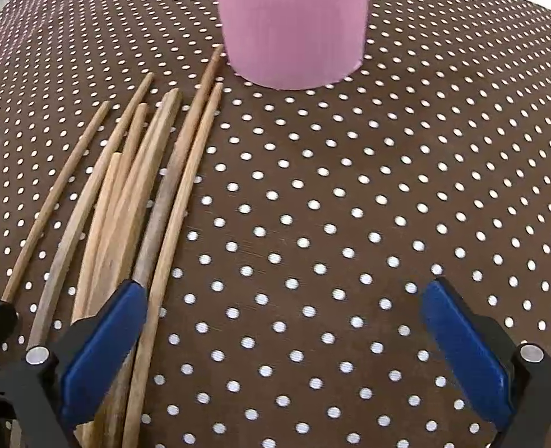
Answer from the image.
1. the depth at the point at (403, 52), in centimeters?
~17.6 centimeters.
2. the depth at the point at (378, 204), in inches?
~5.2 inches.
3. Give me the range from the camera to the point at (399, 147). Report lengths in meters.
~0.145 meters.
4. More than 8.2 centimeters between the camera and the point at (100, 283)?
Yes.
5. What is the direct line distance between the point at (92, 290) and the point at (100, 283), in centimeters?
~0.5 centimeters.
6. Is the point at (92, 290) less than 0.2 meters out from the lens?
Yes.
